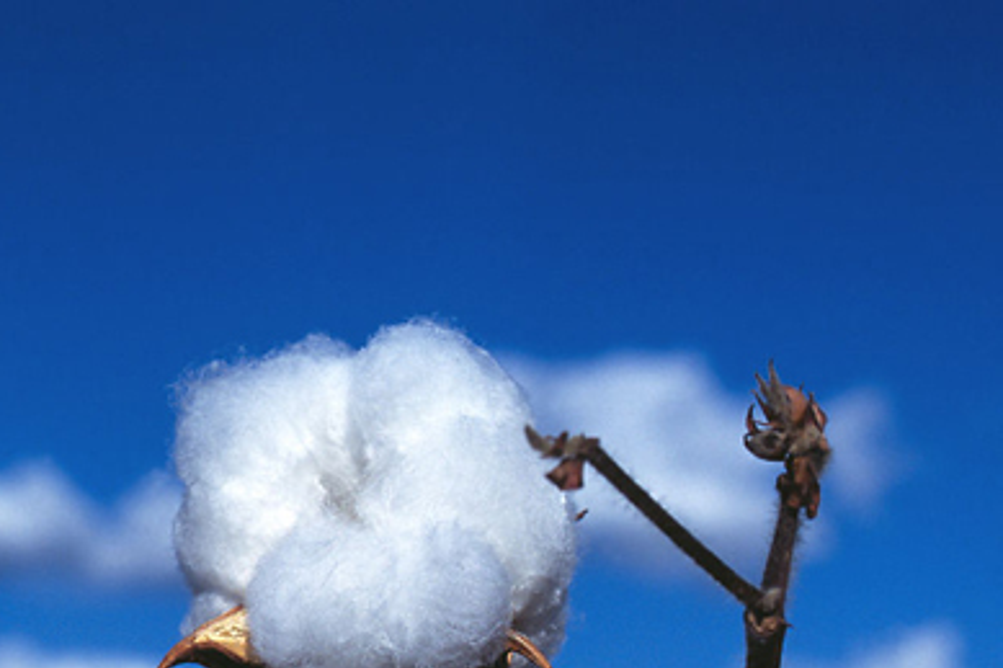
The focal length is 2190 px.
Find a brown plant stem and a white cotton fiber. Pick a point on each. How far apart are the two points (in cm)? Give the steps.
Brown plant stem: pixel (671, 527), depth ≈ 31.1 cm
White cotton fiber: pixel (372, 519), depth ≈ 37.8 cm
Offset across the image ≈ 4.4 cm
Depth offset = 37.8 − 31.1 = 6.7 cm
Distance = √(offset across the image² + depth offset²) = √(4.4² + 6.7²) = 8.0 cm
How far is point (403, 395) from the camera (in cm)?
38.9
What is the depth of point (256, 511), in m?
0.394
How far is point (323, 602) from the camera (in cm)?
36.5
